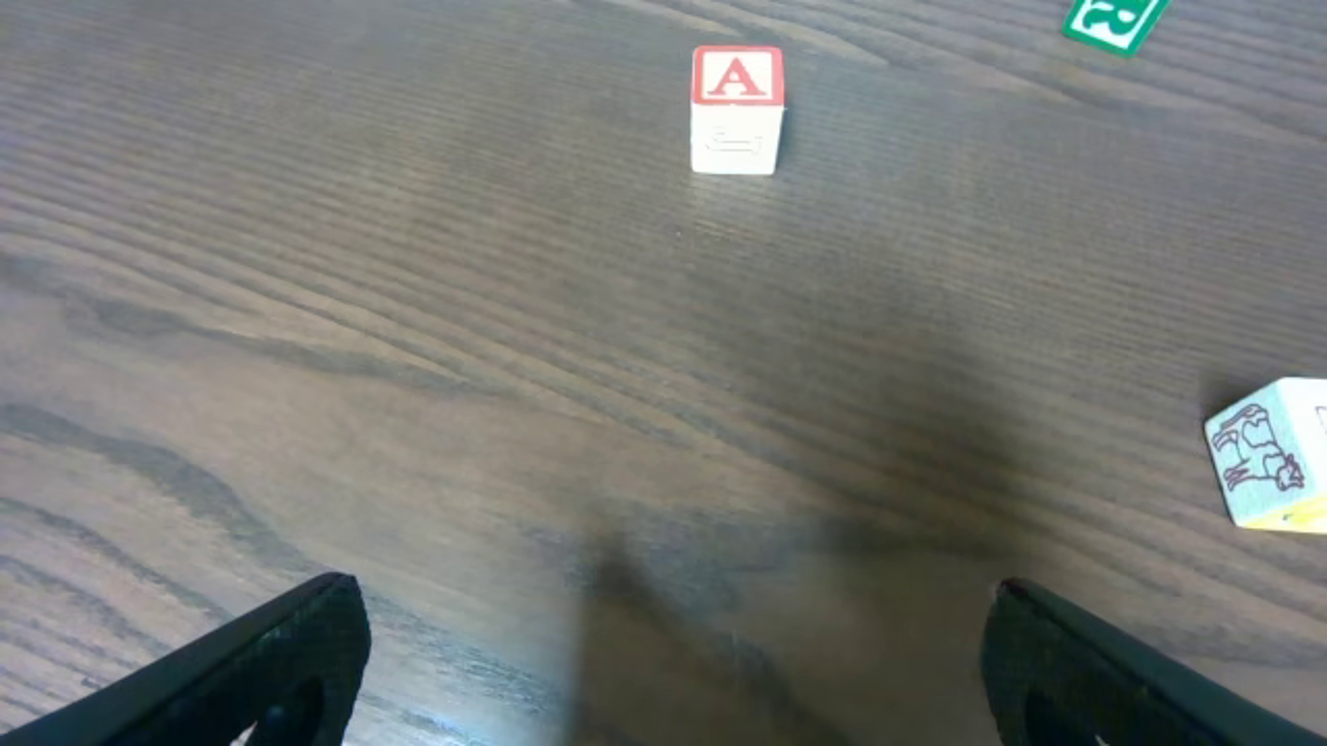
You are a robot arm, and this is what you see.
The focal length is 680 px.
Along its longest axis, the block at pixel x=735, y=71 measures 4.1 cm.
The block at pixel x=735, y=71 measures 2.9 cm across.
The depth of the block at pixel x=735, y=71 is 22.2 cm.
